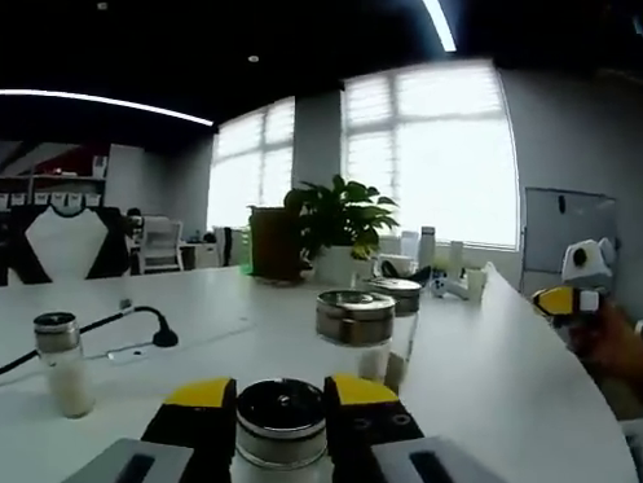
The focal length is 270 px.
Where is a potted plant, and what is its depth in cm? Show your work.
Location: (339, 223)
Endpoints: (297, 188), (372, 254)
Apparent size = √((372 - 297)² + (254 - 188)²) = 100 px
True size ≈ 33.8 cm
Distance from the camera = focal length × true size / apparent size = 270 × 33.8 / 100 = 91.3 cm
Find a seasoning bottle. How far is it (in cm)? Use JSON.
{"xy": [278, 449], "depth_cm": 9.8}
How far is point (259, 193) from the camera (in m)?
3.52
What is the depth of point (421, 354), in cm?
34.7
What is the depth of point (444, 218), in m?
2.06
